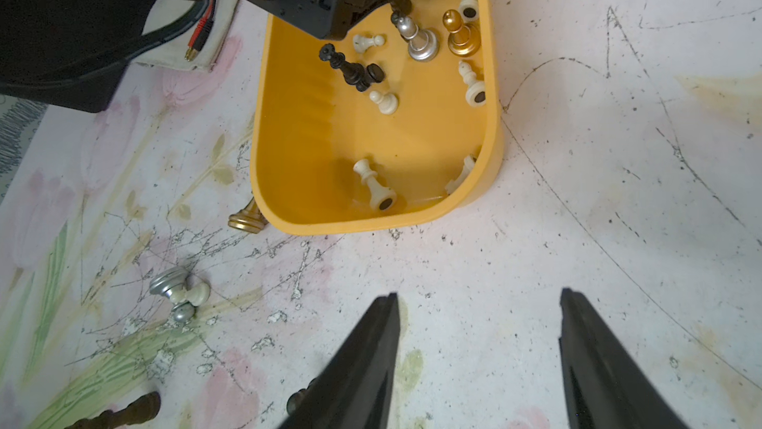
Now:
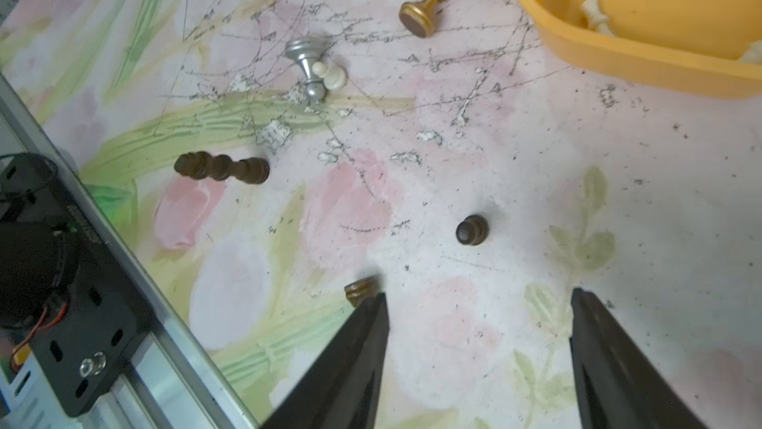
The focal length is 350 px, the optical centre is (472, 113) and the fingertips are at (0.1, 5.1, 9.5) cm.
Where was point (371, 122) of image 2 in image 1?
[233, 321]
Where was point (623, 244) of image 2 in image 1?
[428, 356]
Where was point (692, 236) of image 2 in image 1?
[473, 328]
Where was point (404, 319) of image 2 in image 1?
out of view
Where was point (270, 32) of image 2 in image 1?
[148, 269]
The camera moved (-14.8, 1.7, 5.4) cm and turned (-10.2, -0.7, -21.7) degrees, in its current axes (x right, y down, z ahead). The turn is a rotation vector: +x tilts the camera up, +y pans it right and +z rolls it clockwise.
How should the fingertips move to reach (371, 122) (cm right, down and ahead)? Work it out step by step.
Match in image 1: (233, 321)
Lens distortion: small
Corrected for the turn = (233, 321) rotated by (10.2, 0.7, 21.7) degrees = (209, 152)
Parallax in x = 209 - 371 = -162 px
Pixels from centre = 209 - 472 = -263 px
Depth = (focal length * move right - pixels from centre * move ahead) / parallax = (350 * (-14.8) - (-263) * 5.4) / (-162) = (-5180 - (-1420.2)) / (-162) = -3759.8 / (-162) = 23.2 cm
Right of the camera = (x - centre x) * depth / focal length = (371 - 472) * 23.2 / 350 = -6.7 cm
Down from the camera = (y - centre y) * depth / focal length = (122 - 113) * 23.2 / 350 = 0.6 cm
Offset = (right, down, depth) - fingertips = (-6.7, 0.6, 23.2) - (0.1, 5.1, 9.5) = (-6.8, -4.5, 13.7) cm
Would the fingertips close on that exact spot? no
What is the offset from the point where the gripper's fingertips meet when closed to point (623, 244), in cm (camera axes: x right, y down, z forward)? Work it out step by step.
Match in image 1: (428, 356)
Lens distortion: small
Corrected for the turn = (428, 356) rotated by (10.2, 0.7, 21.7) degrees = (368, 245)
Parallax in x = 368 - 623 = -255 px
Pixels from centre = 368 - 472 = -104 px
Depth = (focal length * move right - pixels from centre * move ahead) / parallax = (350 * (-14.8) - (-104) * 5.4) / (-255) = (-5180 - (-561.6)) / (-255) = -4618.4 / (-255) = 18.1 cm
Right of the camera ~ 7.8 cm
Down from the camera ~ 6.3 cm
Offset = (right, down, depth) - fingertips = (7.8, 6.3, 18.1) - (0.1, 5.1, 9.5) = (7.7, 1.2, 8.6) cm
Would the fingertips close on that exact spot? no
